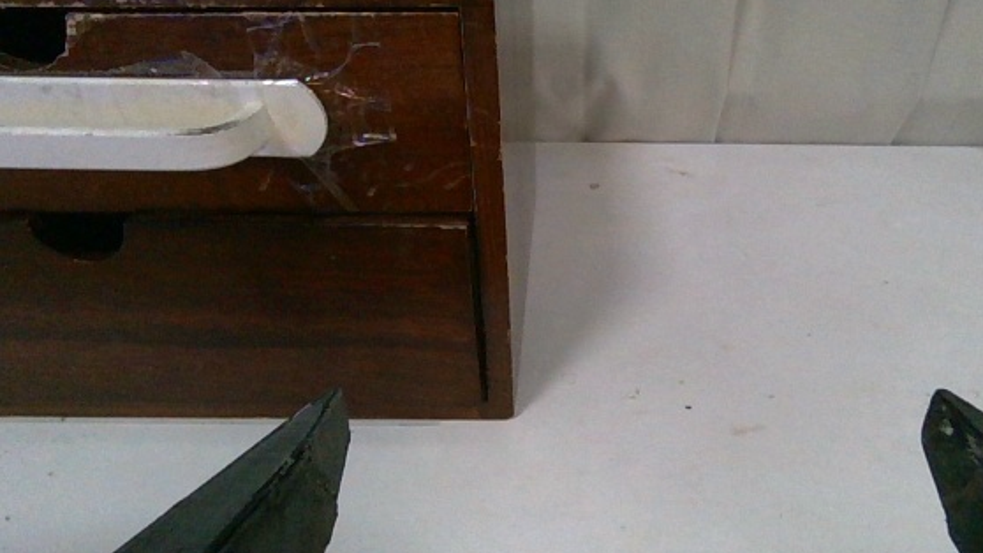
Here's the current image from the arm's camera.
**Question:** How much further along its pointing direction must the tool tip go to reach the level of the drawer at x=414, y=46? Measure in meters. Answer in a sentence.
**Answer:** The approach-axis offset between the TCP and the drawer at x=414, y=46 is 0.175 meters.

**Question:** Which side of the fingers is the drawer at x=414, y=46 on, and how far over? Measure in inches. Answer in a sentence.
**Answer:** The lateral move that lines the hand up with the drawer at x=414, y=46 is 2.4 inches left.

